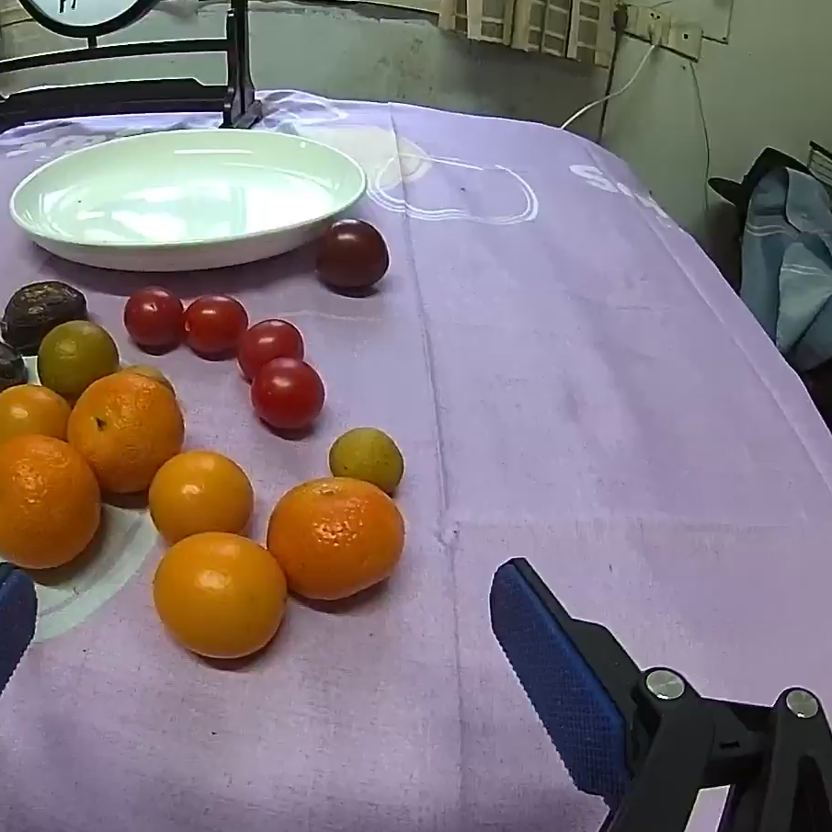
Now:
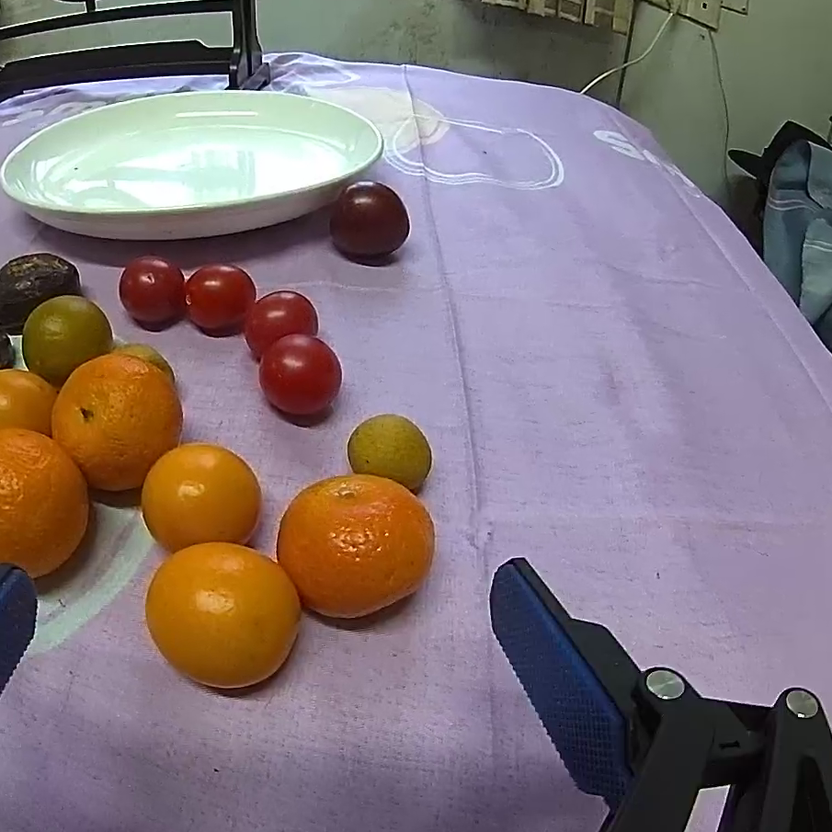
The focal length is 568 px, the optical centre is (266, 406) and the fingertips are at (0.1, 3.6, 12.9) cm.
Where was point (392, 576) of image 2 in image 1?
[365, 561]
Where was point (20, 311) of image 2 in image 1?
[33, 334]
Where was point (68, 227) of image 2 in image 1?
[75, 258]
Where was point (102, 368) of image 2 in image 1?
[115, 383]
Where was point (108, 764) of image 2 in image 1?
[117, 729]
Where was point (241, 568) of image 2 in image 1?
[237, 553]
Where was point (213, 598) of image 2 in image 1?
[214, 576]
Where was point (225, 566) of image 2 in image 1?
[224, 551]
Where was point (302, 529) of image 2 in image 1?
[289, 522]
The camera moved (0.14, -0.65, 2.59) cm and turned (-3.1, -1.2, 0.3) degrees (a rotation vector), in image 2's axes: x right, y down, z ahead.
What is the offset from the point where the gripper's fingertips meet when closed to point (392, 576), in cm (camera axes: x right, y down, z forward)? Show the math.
In image 1: (365, 561)
Lens distortion: small
Without the rotation = (365, 561) rotated by (3.1, 1.2, -0.3) degrees = (377, 528)
Shift in y = 528 - 576 = -48 px
Pixels from centre = 528 - 406 = 122 px
Depth = (focal length × move down - pixels from centre × move ahead) / shift = (568 × (-0.65) - 122 × 2.59) / (-48) = (-369.2 - 315.98) / (-48) = -685.18 / (-48) = 14.3 cm
Right of the camera ≈ 3.3 cm
Down from the camera ≈ 4.5 cm
From the fingertips = (right, down, depth) - fingertips = (3.3, 4.5, 14.3) - (0.1, 3.6, 12.9) = (3.2, 0.9, 1.4) cm
Is that point where the fingertips would close? maybe
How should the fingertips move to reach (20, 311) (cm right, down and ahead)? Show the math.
In image 1: (33, 334)
Lens distortion: too large to triangulate
Depth ≈ 24.6 cm
Right of the camera ≈ -11.5 cm
Down from the camera ≈ -4.5 cm
From the fingertips = (right, down, depth) - fingertips = (-11.5, -4.5, 24.6) - (0.1, 3.6, 12.9) = (-11.6, -8.1, 11.7) cm
Is that point where the fingertips would close? no
